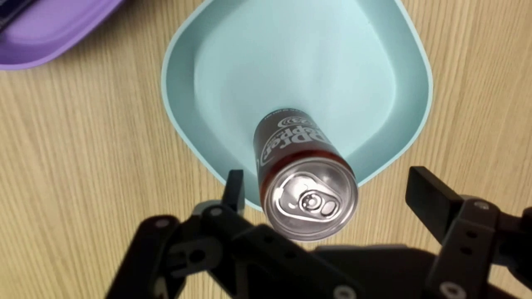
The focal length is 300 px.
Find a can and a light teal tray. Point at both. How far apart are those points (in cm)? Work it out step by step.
Can: at (291, 138), depth ≈ 18.4 cm
Light teal tray: at (299, 62), depth ≈ 24.8 cm
Gap in the image plane ≈ 6.5 cm
Depth gap = 24.8 - 18.4 = 6.4 cm
Total distance = √(gap in the image plane² + depth gap²) = √(6.5² + 6.4²) = 9.1 cm
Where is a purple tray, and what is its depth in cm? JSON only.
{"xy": [54, 35], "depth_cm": 22.3}
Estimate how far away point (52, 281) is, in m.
0.297
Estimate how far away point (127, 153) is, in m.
0.261
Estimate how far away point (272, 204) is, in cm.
16.4
